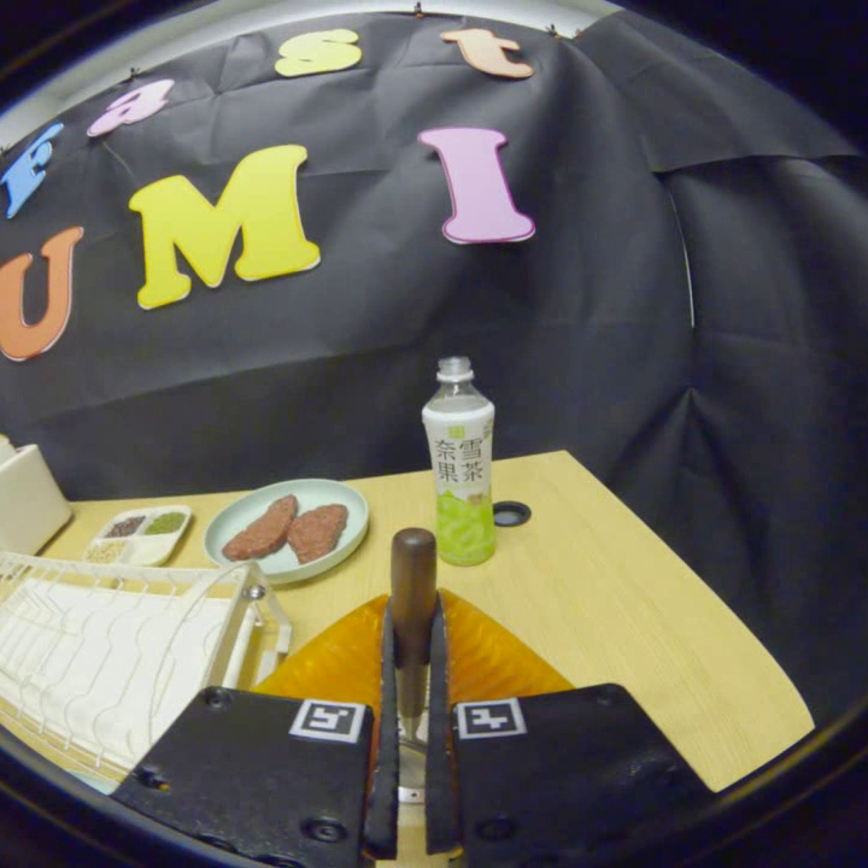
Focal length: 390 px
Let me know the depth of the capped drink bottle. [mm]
Approximately 309 millimeters
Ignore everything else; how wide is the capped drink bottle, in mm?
Approximately 47 millimeters
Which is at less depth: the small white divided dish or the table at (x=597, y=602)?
The table
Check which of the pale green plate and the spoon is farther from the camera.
The pale green plate
